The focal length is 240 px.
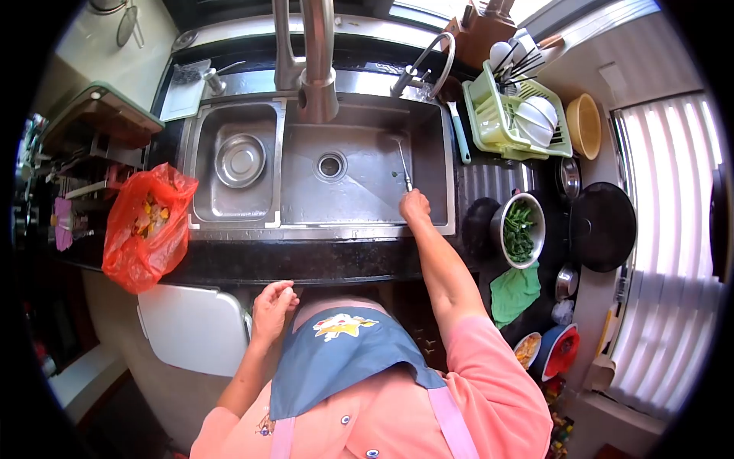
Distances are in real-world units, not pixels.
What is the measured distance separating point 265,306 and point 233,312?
168 mm

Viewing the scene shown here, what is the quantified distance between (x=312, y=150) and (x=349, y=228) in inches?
13.73

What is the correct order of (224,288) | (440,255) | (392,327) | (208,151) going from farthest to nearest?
(208,151) > (224,288) > (440,255) > (392,327)

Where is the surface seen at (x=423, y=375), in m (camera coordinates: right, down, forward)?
(0.065, 0.191, 0.245)

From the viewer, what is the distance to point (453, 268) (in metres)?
0.40

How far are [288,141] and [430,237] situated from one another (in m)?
0.55

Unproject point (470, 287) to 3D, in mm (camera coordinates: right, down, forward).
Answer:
(168, 108, 363)

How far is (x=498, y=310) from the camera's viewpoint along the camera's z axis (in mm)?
663

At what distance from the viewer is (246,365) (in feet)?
1.06

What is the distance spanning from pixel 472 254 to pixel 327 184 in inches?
19.81

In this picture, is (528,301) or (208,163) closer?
(208,163)

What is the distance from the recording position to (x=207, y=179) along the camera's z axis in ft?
1.81

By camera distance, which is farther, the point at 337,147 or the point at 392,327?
the point at 337,147

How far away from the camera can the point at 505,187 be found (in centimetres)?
138.8

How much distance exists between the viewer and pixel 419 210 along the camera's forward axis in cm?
56.4

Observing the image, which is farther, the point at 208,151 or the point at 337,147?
the point at 337,147

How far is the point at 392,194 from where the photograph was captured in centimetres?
81.7

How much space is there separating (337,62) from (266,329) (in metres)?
0.67

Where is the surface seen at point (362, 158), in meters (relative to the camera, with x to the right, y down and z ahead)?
(-0.031, -0.227, 0.794)

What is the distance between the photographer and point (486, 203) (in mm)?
664

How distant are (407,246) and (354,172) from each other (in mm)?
331

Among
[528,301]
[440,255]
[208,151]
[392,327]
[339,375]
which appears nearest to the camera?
[339,375]

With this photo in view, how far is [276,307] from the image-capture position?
383 mm
